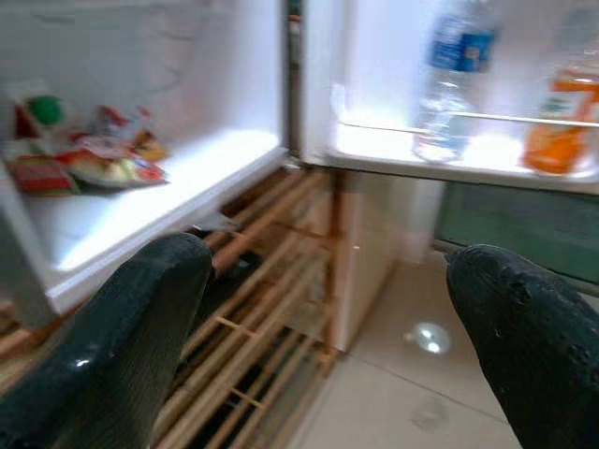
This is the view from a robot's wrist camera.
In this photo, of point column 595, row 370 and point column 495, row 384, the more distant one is point column 495, row 384.
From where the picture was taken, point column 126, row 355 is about 0.061 m away.
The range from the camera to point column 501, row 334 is 0.078 m.
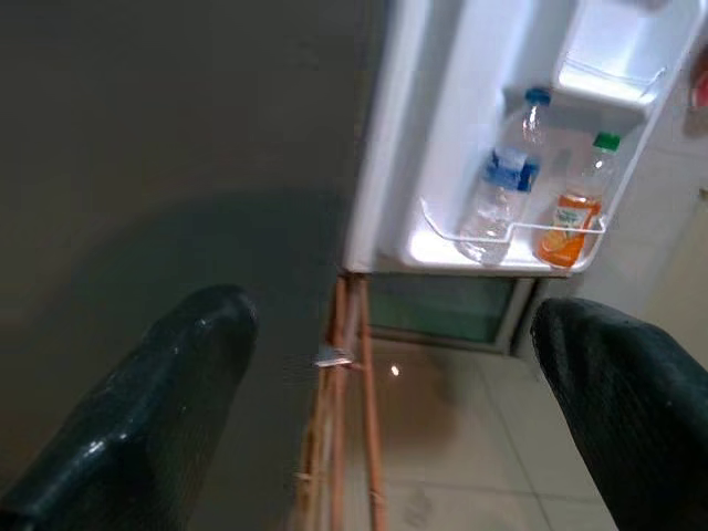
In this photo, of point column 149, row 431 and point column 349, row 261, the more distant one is point column 349, row 261.
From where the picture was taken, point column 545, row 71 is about 0.486 m away.
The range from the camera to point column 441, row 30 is 0.483 m.
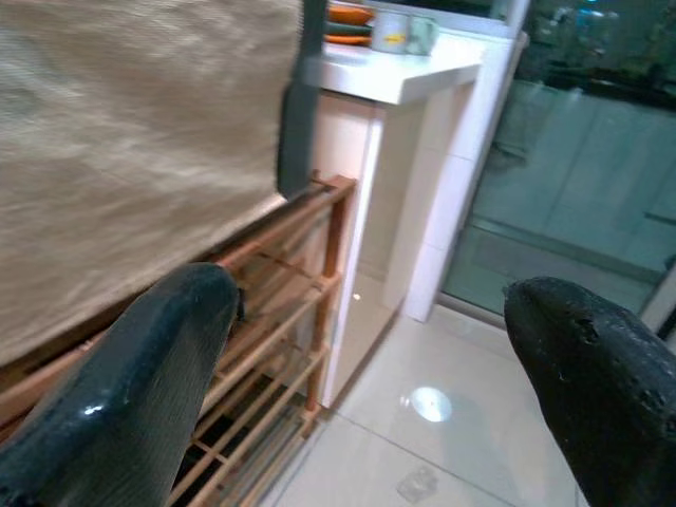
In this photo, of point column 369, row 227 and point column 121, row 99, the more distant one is point column 369, row 227.
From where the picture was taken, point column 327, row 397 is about 0.894 m away.
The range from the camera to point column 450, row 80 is 0.825 m.
